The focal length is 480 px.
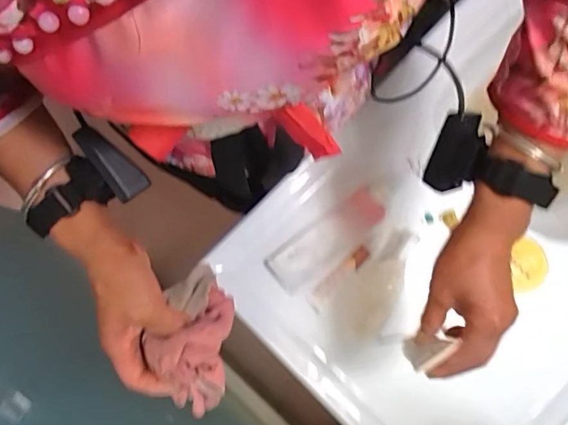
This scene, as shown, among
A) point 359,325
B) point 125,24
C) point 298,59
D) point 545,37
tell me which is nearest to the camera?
point 125,24

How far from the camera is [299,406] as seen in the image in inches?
46.88

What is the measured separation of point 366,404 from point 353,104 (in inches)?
14.21

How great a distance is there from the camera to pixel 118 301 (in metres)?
0.40

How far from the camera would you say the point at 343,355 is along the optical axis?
578mm

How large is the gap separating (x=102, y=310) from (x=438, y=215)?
16.74 inches

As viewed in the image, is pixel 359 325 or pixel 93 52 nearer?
pixel 93 52

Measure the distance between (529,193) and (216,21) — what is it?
261mm

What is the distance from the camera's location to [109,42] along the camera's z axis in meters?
0.26

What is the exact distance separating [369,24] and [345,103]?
8.50 inches

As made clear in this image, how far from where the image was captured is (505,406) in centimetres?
59.9

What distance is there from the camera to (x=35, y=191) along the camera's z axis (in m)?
0.38

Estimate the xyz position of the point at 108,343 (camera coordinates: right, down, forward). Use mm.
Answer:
(-145, 109, 397)

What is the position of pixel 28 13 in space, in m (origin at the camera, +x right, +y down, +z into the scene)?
(-0.124, -0.097, 0.235)

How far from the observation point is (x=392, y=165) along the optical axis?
0.63m

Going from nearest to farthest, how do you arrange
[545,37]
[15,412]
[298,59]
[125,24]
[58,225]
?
[125,24]
[298,59]
[545,37]
[58,225]
[15,412]

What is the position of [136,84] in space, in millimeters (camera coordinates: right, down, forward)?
(-86, -75, 283)

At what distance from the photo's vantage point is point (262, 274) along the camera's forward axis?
23.98 inches

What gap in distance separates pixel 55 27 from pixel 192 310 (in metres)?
0.27

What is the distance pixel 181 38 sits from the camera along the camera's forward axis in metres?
0.26

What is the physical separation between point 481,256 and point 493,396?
324mm

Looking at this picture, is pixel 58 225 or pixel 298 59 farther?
pixel 58 225

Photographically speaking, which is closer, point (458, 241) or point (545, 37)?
point (545, 37)
